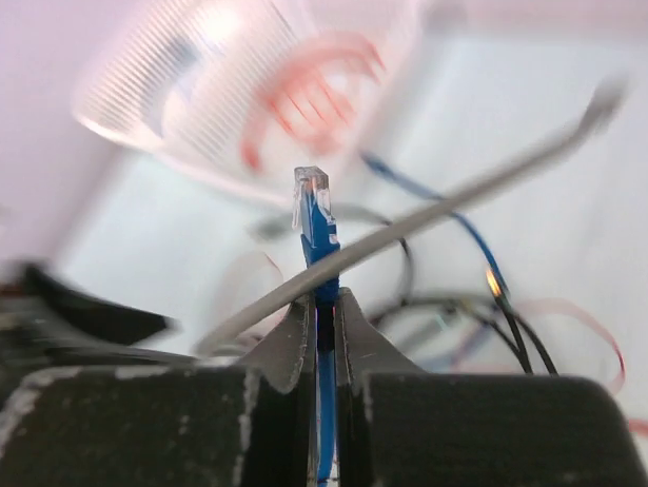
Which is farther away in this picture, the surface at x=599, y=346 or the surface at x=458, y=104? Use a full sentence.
Of the two, the surface at x=599, y=346 and the surface at x=458, y=104, the farther is the surface at x=458, y=104.
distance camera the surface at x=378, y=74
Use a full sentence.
The camera is separated from the surface at x=378, y=74 by 44.1 cm.
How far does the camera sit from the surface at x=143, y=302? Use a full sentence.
In camera coordinates, the surface at x=143, y=302 has a depth of 56.4 cm.
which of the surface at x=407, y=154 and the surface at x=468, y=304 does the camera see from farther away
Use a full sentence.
Of the surface at x=407, y=154 and the surface at x=468, y=304, the one sitting further away is the surface at x=407, y=154.
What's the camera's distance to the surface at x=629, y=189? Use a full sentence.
The z-distance from the camera to the surface at x=629, y=189 is 39.2 cm.
